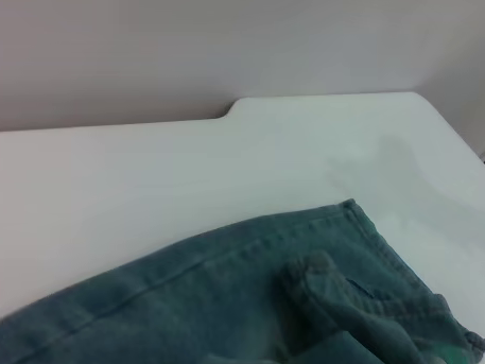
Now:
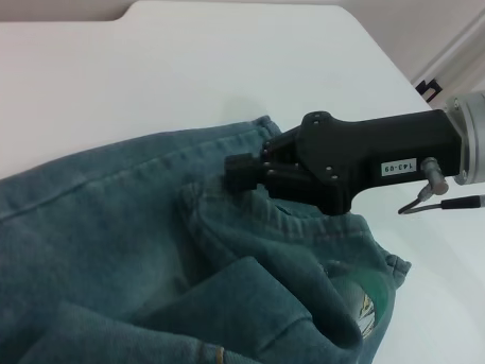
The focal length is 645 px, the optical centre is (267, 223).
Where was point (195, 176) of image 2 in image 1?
[291, 255]
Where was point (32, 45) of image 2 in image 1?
[157, 142]
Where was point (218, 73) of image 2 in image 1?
[307, 160]
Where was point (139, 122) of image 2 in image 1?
[242, 206]
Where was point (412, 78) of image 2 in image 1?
[482, 151]
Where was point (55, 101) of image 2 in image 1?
[176, 190]
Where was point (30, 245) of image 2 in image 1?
[160, 315]
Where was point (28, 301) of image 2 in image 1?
out of view
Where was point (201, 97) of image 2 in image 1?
[293, 182]
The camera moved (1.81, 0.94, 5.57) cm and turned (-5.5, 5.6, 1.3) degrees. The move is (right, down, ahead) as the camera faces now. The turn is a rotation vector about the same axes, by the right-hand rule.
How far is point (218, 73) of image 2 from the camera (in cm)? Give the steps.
Match in image 1: (307, 160)
Lens distortion: small
With the camera's turn undone = (307, 160) rotated by (5.5, -5.6, -1.3) degrees = (242, 97)
Shift in x = 242 − 218 = 24 px
Pixels from centre = 242 − 267 = -25 px
Depth = (focal length × move right − pixels from centre × move ahead) / shift = (645 × 1.81 − (-25) × 5.57) / 24 = (1167.45 − (-139.25)) / 24 = 1306.7 / 24 = 54.4 cm
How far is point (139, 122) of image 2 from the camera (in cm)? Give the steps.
Match in image 1: (242, 206)
Lens distortion: small
With the camera's turn undone = (242, 206) rotated by (5.5, -5.6, -1.3) degrees = (177, 145)
Shift in x = 177 − 139 = 38 px
Pixels from centre = 177 − 267 = -90 px
Depth = (focal length × move right − pixels from centre × move ahead) / shift = (645 × 1.81 − (-90) × 5.57) / 38 = (1167.45 − (-501.3)) / 38 = 1668.75 / 38 = 43.9 cm
